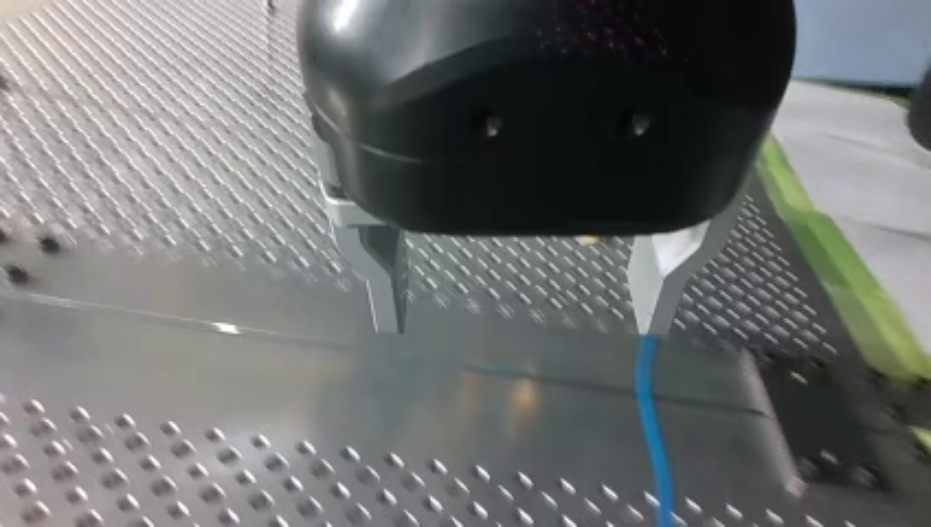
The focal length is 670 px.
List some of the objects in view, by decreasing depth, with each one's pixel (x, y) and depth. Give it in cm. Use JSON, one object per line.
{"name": "green tape strip", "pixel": [877, 323], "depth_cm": 46.1}
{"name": "blue cable", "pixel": [648, 345], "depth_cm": 40.1}
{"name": "black metal plate", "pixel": [826, 444], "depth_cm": 35.3}

